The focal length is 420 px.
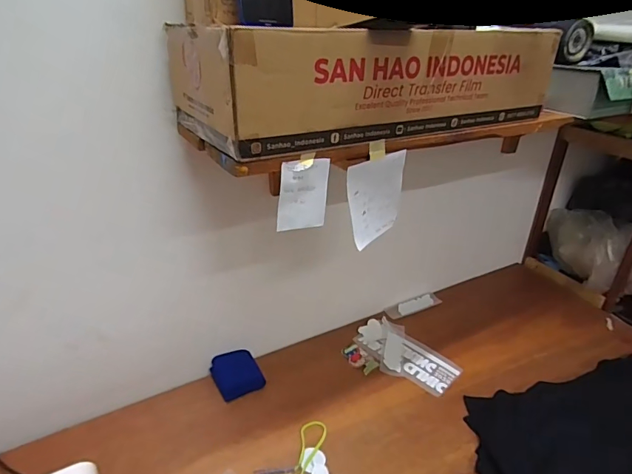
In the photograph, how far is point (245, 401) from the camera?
103.0cm

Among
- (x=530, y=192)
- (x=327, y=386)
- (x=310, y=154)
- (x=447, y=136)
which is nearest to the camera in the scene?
(x=310, y=154)

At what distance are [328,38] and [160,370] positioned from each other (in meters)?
0.870

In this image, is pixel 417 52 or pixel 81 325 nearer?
pixel 417 52

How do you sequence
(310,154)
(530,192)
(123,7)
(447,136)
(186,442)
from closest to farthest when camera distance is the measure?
1. (310,154)
2. (447,136)
3. (123,7)
4. (186,442)
5. (530,192)

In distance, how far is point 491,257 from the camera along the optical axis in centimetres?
152.7

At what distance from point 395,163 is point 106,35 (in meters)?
0.650

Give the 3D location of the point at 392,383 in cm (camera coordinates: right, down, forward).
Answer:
(19.7, 37.6, 108.7)

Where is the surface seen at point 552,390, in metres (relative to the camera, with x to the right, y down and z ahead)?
(0.548, 0.355, 0.981)

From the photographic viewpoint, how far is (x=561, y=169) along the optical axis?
4.959 feet

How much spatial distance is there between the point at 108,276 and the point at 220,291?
0.260 meters

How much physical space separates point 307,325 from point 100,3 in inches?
35.62

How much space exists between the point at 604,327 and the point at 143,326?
1.333 meters

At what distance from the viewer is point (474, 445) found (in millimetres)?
937

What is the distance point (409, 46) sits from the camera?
23.72 inches

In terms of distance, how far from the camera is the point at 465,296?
144.2cm

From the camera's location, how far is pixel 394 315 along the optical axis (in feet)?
4.385

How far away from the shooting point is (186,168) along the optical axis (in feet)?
3.184

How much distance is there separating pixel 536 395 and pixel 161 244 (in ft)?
3.101

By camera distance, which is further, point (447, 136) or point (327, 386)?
point (327, 386)

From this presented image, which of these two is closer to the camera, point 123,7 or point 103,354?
point 123,7

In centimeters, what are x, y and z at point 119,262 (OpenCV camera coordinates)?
(-45.9, 6.0, 98.5)

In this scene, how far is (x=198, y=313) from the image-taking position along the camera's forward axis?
3.484 ft
